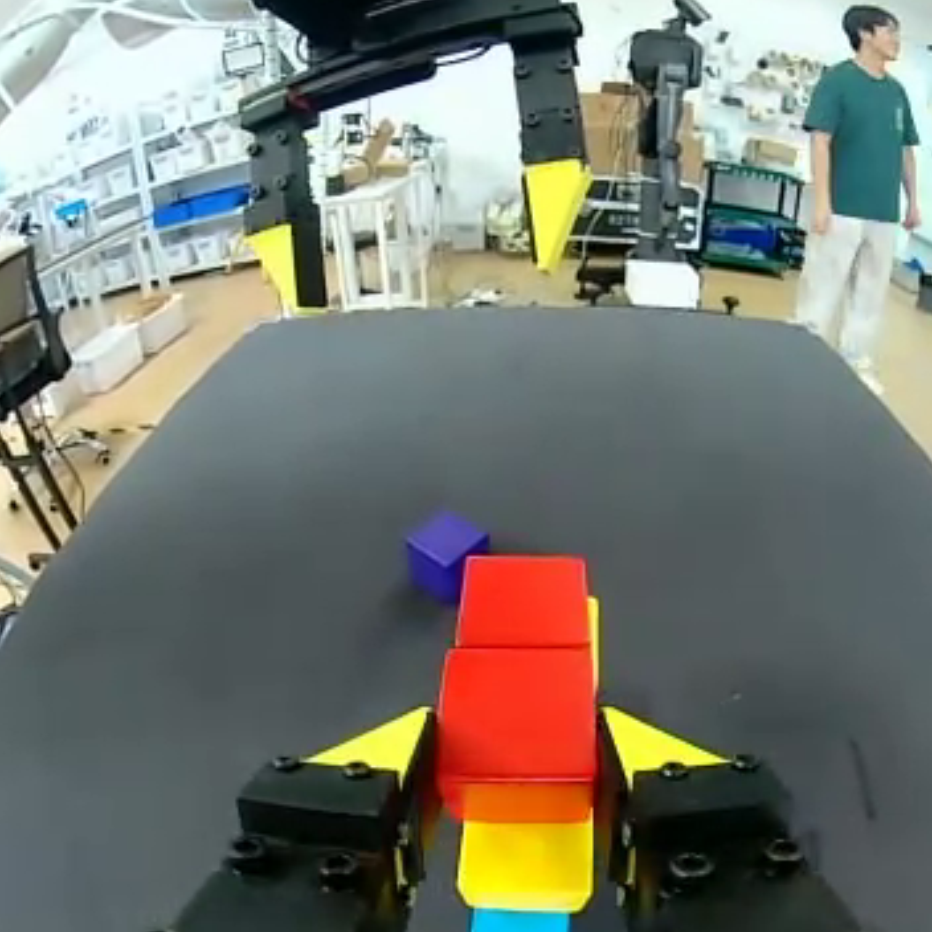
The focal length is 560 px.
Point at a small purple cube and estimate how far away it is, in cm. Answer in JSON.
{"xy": [440, 546], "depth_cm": 27.2}
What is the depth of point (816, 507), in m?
0.344
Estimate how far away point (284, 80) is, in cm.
15.6
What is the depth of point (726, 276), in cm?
338.7
